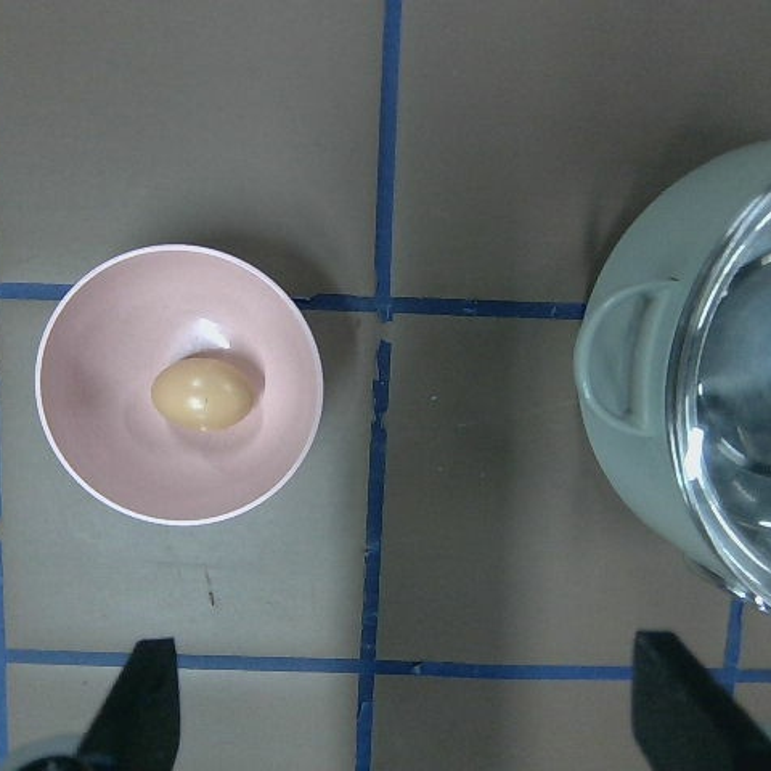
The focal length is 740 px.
Quick check: the tan egg at [208, 394] wider than 0.02m? Reply YES or NO.
YES

how big is the tan egg at [208, 394] lengthwise
Measure in m. Digits only.
0.058

How far from the camera would you say the pink bowl at [103, 426] is? Measure in m. Digits only.
0.431

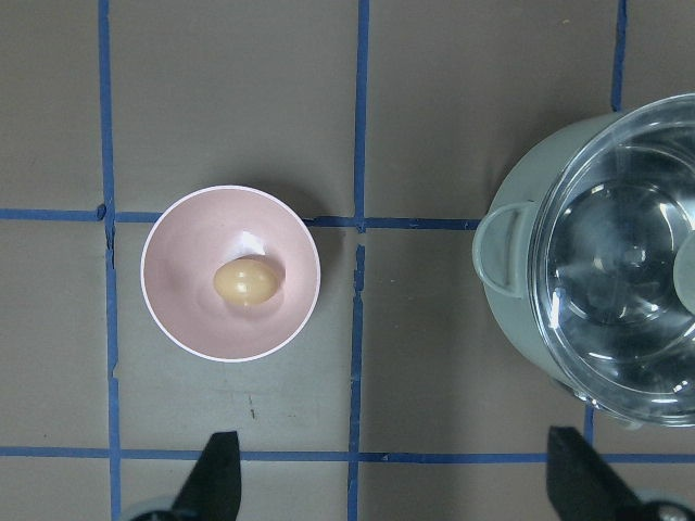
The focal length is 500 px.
Quick check: the egg at [245, 282] wider than 0.02m? Reply YES or NO.
YES

How far from the camera would you say the pot at [510, 262] is? Measure in m. Digits only.
0.377

